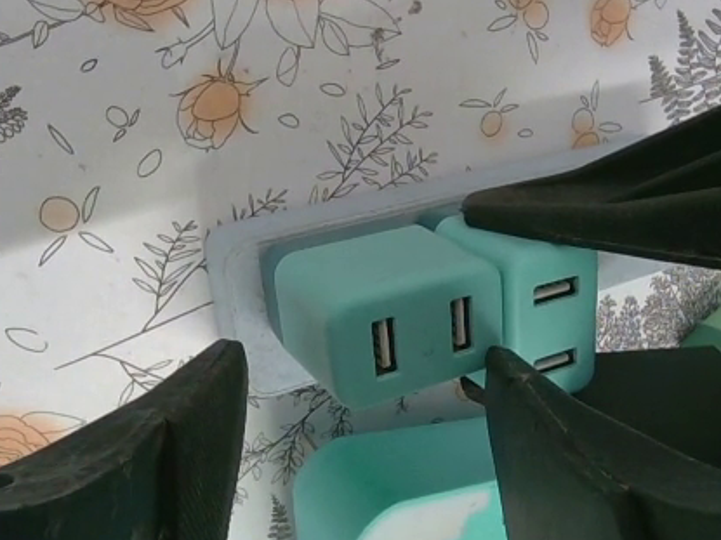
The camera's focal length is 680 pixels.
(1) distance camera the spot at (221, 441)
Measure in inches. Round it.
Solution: 5 in
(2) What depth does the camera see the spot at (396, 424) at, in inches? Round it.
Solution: 9 in
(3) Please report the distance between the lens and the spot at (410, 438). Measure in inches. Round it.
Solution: 8 in
